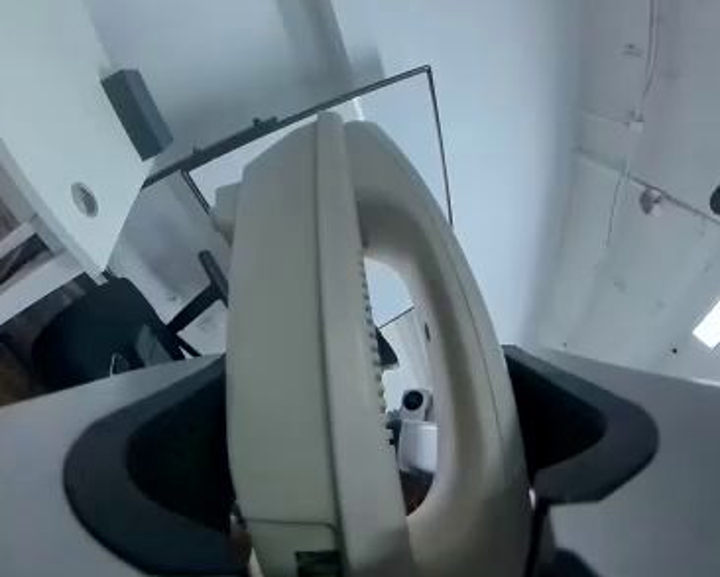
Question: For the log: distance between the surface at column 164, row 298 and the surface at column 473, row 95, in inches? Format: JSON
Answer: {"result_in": 70.8}

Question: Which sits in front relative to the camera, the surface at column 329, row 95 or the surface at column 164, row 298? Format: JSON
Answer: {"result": "surface at column 329, row 95"}

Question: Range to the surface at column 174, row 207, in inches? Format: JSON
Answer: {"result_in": 43.3}

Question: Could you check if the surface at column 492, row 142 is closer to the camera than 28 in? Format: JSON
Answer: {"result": false}

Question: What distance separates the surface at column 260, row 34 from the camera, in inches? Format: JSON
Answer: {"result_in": 30.4}

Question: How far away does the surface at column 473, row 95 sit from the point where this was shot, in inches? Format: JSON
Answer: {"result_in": 44.7}

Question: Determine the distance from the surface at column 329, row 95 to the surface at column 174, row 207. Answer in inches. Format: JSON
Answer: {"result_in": 31.4}

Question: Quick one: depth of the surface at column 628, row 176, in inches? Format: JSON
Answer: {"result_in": 56.9}

